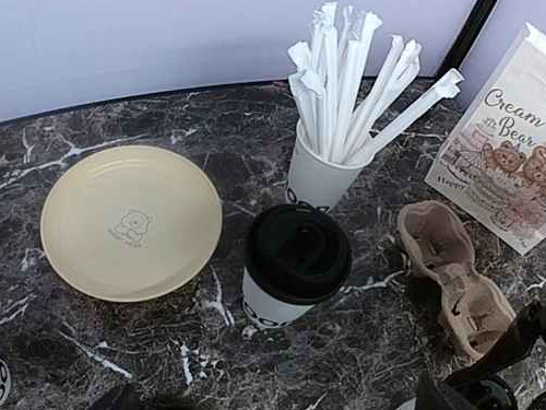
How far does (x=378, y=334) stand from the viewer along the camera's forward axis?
38.3 centimetres

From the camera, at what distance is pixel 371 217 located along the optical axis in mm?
482

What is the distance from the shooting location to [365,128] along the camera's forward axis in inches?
15.71

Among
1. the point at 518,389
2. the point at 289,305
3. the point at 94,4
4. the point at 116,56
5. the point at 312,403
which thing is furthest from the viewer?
the point at 116,56

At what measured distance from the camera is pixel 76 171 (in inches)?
15.51

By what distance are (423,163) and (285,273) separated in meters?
0.409

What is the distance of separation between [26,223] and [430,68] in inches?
33.66

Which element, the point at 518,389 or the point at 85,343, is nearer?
the point at 85,343

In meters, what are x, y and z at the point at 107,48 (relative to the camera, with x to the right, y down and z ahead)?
(-0.235, -0.222, 0.467)

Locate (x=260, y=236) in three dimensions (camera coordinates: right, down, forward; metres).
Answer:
(-0.009, 0.024, 0.283)

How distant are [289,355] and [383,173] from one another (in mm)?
309

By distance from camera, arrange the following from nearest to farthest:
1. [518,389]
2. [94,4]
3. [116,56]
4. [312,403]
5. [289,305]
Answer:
[289,305] → [312,403] → [518,389] → [94,4] → [116,56]

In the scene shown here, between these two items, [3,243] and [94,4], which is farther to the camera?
[94,4]

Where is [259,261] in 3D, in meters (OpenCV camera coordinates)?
(-0.010, 0.042, 0.276)

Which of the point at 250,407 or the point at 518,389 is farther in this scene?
the point at 518,389

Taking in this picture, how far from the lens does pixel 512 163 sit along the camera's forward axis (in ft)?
1.428

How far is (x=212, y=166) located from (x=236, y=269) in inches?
5.78

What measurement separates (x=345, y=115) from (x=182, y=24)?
285 millimetres

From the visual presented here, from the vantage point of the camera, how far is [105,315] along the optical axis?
332 millimetres

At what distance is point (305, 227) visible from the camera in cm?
29.6

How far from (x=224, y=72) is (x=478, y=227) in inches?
18.80

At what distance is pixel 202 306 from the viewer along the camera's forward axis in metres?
0.362

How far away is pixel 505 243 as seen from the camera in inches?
20.17
